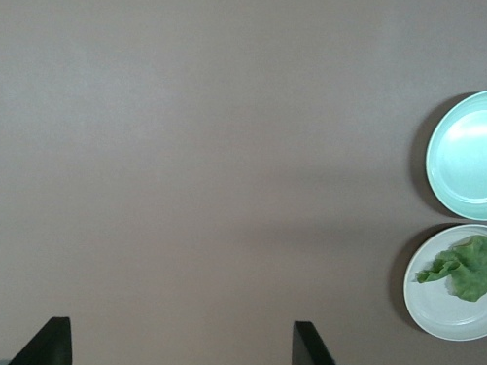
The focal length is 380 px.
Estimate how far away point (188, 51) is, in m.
0.572
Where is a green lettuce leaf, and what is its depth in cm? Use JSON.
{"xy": [478, 265], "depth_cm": 60.3}
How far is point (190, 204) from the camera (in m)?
0.613
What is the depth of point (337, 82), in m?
0.575
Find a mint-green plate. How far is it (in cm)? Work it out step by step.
Location: (469, 158)
Edges: (469, 96), (469, 218)
Apparent span = 218 - 96 = 122 px
True span: about 18.6 cm
Distance from the camera = focal length * true span / apparent span = 380 * 18.6 / 122 = 57.9 cm
